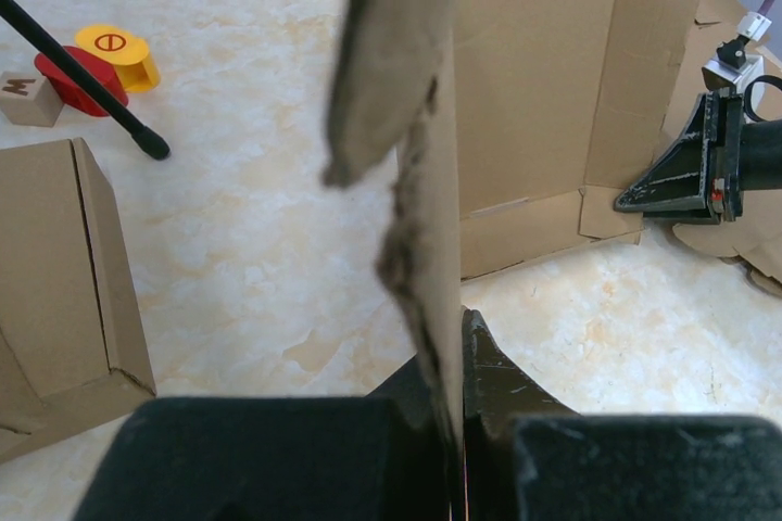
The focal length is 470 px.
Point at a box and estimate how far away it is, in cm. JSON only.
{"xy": [72, 363], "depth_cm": 25.4}
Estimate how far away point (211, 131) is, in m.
0.427
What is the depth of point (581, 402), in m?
0.368
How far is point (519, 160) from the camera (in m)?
0.401
